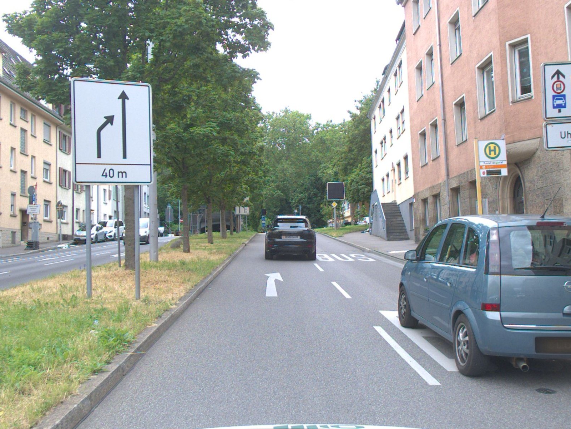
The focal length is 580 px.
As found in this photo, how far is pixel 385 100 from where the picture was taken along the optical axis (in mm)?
41972

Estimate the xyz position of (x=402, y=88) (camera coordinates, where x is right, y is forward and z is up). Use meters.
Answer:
(7.08, 34.89, 7.30)

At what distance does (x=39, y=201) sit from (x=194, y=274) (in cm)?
3517

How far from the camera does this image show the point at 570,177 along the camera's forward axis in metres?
13.5

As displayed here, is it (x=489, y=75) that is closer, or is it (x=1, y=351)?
(x=1, y=351)

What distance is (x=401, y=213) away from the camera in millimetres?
37035

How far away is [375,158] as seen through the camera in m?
49.6

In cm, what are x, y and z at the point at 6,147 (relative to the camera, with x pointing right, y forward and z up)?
(-1899, 3937, 433)

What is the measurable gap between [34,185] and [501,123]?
3737cm

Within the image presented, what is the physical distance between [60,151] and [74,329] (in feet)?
152

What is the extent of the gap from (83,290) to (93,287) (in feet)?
0.64

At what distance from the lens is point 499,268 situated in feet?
17.4

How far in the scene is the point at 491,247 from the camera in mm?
5477

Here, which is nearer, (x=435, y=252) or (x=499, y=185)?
(x=435, y=252)

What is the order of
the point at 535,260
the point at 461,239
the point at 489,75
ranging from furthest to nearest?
the point at 489,75 > the point at 461,239 > the point at 535,260

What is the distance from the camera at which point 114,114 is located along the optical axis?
30.7ft

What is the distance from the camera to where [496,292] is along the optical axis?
16.9 feet

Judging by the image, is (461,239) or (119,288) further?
(119,288)

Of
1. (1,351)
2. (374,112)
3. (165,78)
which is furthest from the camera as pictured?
(374,112)

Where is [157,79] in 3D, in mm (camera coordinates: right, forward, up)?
(-3011, 13548, 3011)

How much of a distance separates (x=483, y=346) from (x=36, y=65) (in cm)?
1108

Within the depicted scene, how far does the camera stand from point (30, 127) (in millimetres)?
43449

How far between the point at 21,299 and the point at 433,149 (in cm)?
1920
